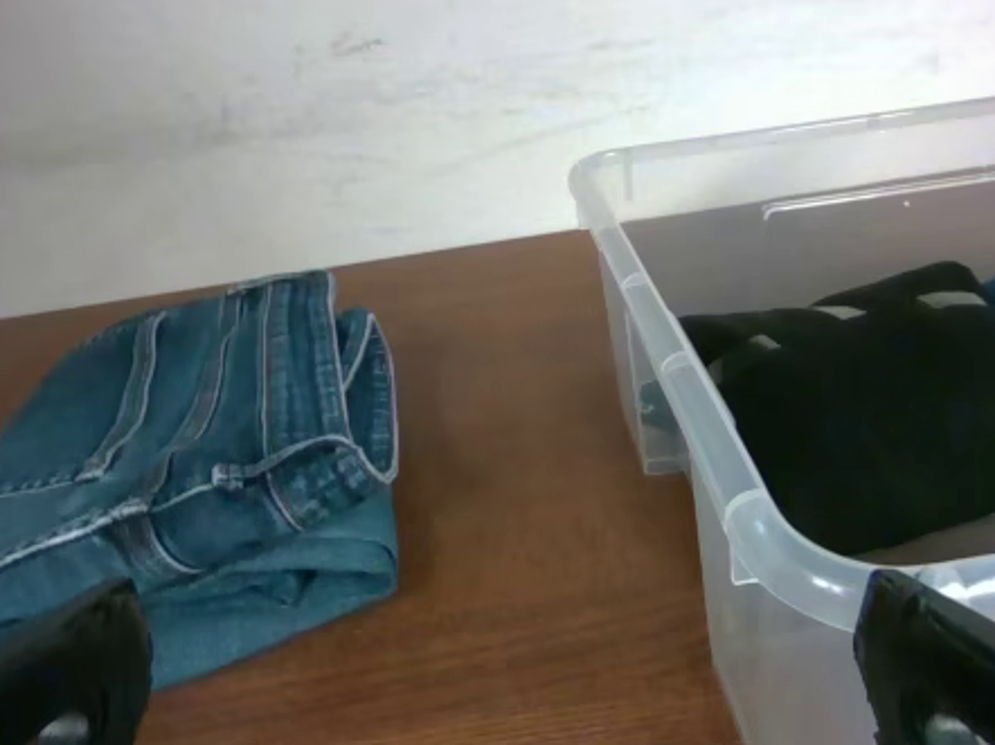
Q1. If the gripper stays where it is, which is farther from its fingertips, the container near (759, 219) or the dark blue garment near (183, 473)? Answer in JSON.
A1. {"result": "container"}

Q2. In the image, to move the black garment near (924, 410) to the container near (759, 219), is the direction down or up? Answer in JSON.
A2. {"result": "up"}

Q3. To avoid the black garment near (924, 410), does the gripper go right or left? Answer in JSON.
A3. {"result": "left"}

